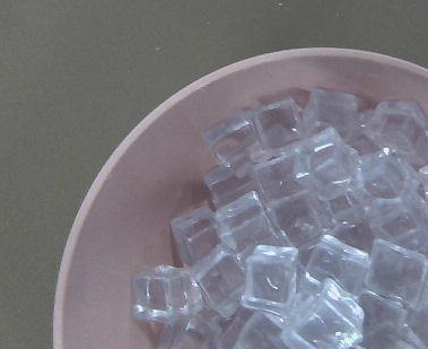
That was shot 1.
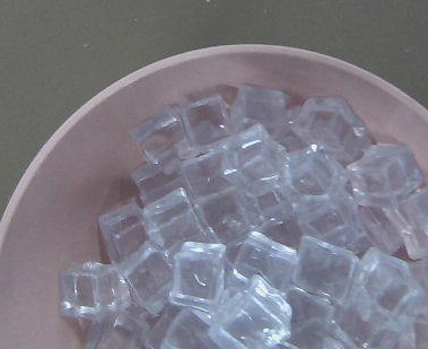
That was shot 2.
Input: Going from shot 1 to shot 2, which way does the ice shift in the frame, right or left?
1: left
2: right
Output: 1
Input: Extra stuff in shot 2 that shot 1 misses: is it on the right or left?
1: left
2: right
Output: 2
